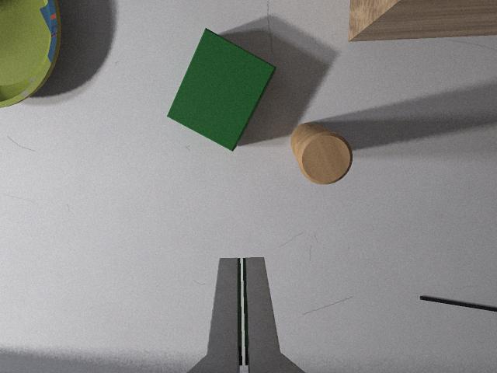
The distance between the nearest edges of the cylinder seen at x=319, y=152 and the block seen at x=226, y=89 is 29 mm.
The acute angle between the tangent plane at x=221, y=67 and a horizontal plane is 0°.
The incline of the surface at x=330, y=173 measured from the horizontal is 0°.
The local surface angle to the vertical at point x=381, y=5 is 0°.
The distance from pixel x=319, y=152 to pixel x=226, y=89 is 75 mm.
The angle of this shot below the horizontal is 75°.
